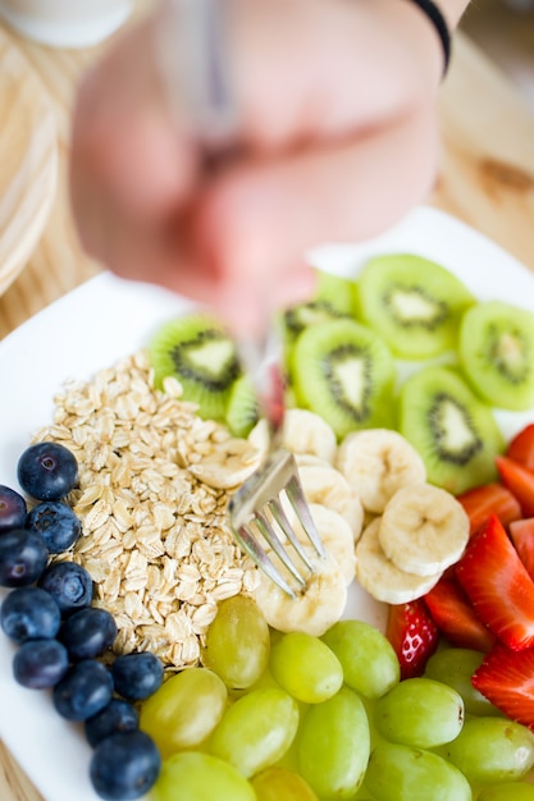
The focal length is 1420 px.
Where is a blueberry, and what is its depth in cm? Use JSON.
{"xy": [48, 471], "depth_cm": 44.8}
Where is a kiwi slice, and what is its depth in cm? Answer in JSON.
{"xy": [450, 429], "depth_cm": 52.4}
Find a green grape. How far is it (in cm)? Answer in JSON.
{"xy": [256, 729], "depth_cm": 42.5}
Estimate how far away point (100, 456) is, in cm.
46.8
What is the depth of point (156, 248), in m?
0.316
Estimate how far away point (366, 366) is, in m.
0.526
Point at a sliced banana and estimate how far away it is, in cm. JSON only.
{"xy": [307, 600], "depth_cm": 46.2}
